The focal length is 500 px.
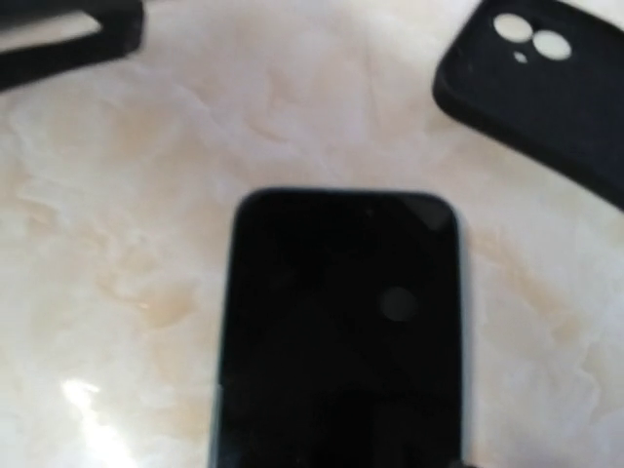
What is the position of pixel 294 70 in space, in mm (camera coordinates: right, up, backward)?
(-5, 64, -188)

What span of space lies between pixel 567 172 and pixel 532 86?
0.124ft

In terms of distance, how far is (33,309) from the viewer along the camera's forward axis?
158mm

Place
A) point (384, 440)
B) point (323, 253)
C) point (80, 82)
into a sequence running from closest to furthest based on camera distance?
point (384, 440)
point (323, 253)
point (80, 82)

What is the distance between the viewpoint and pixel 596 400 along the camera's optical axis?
0.449 ft

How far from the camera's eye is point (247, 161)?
0.174 metres

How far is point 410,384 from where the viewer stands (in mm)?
137

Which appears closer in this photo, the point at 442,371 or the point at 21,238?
the point at 442,371

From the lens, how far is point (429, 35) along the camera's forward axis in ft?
0.630

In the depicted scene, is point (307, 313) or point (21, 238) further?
point (21, 238)

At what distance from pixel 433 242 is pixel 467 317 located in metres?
0.025

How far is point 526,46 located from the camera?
186 mm

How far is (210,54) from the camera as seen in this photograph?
194 millimetres

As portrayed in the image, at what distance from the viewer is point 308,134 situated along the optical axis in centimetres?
17.7

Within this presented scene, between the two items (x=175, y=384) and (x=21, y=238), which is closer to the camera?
(x=175, y=384)

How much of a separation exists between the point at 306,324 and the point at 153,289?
52 mm

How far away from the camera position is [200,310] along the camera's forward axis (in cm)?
15.5

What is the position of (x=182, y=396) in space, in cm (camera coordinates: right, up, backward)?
(-3.8, -4.9, -14.5)

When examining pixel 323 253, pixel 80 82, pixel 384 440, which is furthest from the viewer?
pixel 80 82

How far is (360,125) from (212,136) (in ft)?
0.178

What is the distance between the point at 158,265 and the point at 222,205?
0.030 m

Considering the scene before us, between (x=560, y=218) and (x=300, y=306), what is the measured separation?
9.4 centimetres

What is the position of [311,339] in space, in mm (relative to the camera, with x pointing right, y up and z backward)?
(1, -31, -144)
